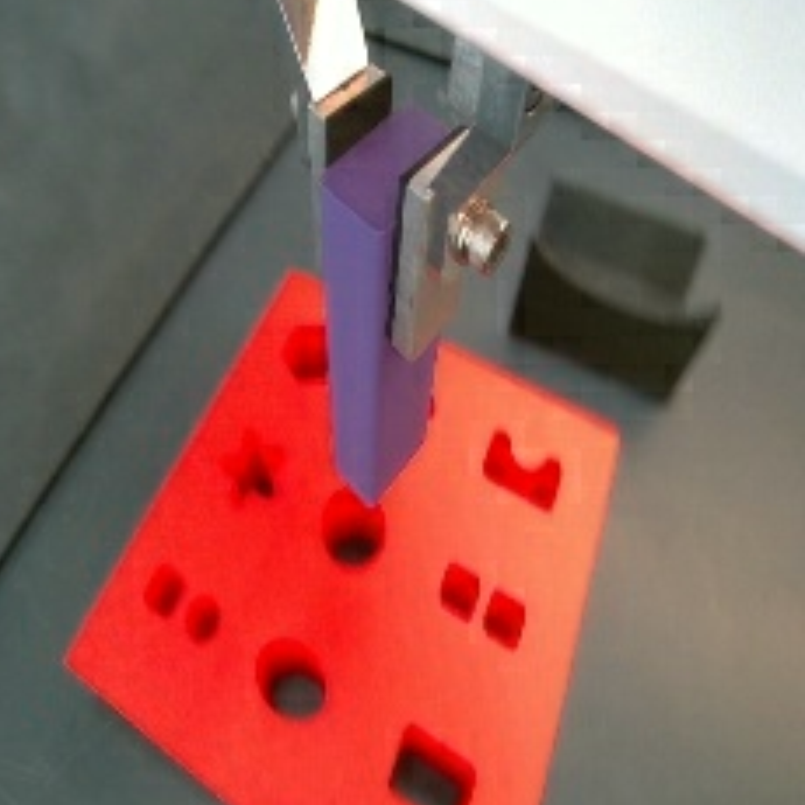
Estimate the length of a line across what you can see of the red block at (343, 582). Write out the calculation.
Actual size ≈ 22.9 cm
Opposite edges: (159, 493), (565, 690)
Size in the image = sqrt((565 - 159)^2 + (690 - 493)^2) = 451 px
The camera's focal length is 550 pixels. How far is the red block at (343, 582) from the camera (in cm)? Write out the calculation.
Distance = focal length * actual size / size in the image = 550 * 22.9 / 451 = 27.9 cm
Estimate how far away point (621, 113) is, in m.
0.067
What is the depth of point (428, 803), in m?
0.280
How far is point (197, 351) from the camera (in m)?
0.421
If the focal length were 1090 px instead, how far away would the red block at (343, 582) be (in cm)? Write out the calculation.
Distance = focal length * actual size / size in the image = 1090 * 22.9 / 451 = 55.3 cm
